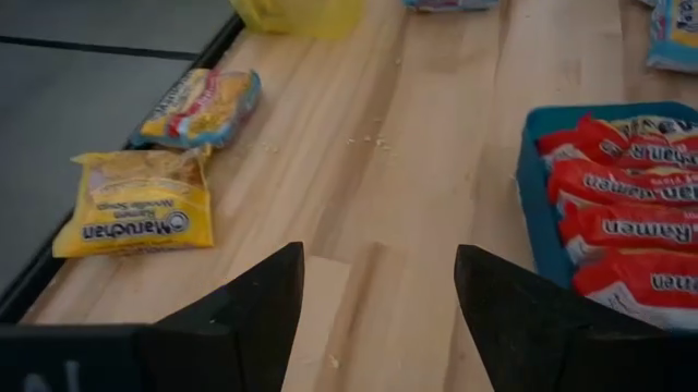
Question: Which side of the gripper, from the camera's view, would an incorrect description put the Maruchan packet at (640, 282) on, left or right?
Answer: Left.

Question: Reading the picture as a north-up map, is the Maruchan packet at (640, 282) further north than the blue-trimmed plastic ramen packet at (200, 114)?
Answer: No.

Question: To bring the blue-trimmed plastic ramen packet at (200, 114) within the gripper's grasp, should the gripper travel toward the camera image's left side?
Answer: Yes.

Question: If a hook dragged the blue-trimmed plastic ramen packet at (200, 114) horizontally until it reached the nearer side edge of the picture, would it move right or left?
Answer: Left.

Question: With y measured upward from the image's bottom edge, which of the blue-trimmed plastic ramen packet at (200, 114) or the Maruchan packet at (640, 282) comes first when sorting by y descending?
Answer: The blue-trimmed plastic ramen packet.

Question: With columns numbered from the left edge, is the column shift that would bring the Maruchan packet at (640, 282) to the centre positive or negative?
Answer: Negative.

